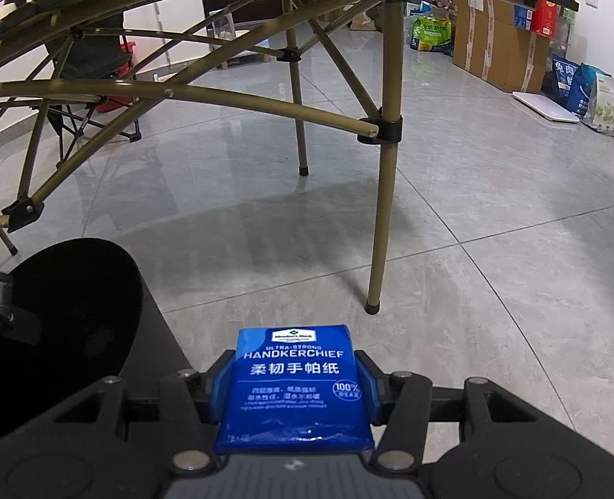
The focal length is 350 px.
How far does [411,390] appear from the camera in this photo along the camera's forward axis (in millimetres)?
83

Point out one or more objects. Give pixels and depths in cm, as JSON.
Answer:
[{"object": "blue handkerchief pack", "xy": [295, 383], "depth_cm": 10.1}, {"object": "folding table", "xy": [381, 214], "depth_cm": 40.5}, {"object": "grey tiled floor", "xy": [458, 228], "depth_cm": 67.8}]

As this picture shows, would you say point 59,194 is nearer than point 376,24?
Yes

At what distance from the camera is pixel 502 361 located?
1.504 ft

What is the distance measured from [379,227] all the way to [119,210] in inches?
25.98

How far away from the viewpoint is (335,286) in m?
0.58

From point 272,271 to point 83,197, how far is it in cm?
64.6

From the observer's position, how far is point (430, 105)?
1.18 meters

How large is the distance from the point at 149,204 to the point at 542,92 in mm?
2003

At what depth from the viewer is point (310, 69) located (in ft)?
5.09

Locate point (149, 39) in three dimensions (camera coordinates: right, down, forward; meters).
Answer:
(-0.782, -1.095, 1.409)

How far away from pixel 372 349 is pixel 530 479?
46.8 centimetres

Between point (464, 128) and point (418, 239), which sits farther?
point (464, 128)

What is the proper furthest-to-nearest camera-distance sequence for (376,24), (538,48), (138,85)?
(376,24), (538,48), (138,85)

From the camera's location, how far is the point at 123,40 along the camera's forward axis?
1072mm

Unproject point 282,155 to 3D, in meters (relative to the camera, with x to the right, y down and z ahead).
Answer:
(-0.063, -0.250, 0.903)

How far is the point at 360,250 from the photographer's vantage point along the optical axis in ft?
2.10

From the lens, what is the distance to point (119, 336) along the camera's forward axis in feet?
1.23
